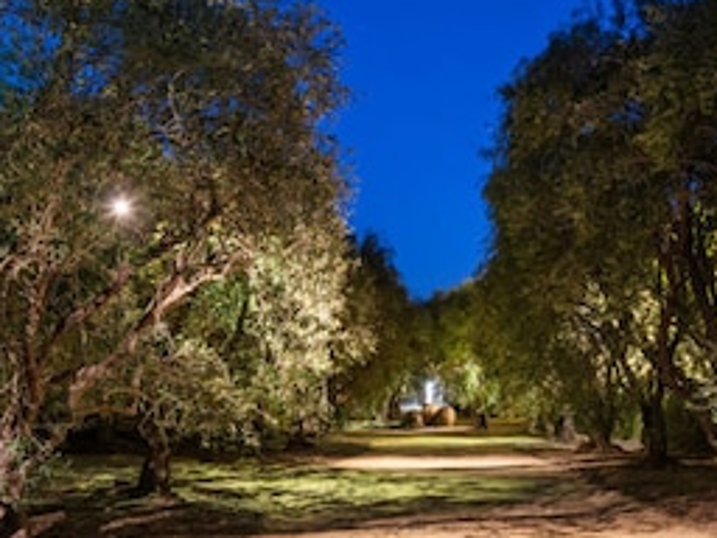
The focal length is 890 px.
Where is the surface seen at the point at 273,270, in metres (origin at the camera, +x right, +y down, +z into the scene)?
(-1.72, 0.06, 18.81)

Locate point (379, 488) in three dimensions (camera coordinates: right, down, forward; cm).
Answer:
(53, 523, 2080)

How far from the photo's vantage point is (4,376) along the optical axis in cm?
1206

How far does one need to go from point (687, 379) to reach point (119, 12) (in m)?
16.7

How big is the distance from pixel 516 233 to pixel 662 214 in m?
3.24

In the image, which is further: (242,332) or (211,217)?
(242,332)

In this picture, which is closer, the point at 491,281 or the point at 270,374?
the point at 270,374

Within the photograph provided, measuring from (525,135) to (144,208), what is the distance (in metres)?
7.01

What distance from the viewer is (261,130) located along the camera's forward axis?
12.2 metres

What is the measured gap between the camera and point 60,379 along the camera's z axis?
13.2 metres

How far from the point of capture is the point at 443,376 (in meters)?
62.9

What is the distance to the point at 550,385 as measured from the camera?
30394 millimetres

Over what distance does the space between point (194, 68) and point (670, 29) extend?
6.18 metres

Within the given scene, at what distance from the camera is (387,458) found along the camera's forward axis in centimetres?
3165

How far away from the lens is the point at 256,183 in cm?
1232

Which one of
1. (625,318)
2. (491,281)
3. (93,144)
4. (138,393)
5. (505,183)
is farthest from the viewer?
(491,281)

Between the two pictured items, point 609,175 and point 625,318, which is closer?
point 609,175

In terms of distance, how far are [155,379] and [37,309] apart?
294cm

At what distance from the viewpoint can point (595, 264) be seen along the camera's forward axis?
56.8 ft

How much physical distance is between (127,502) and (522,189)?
9.97 m

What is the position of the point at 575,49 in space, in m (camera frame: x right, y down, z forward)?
(3.89, -3.88, 15.75)

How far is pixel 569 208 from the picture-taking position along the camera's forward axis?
14.2 meters

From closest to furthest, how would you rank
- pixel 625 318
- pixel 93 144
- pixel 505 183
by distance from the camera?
pixel 93 144
pixel 505 183
pixel 625 318
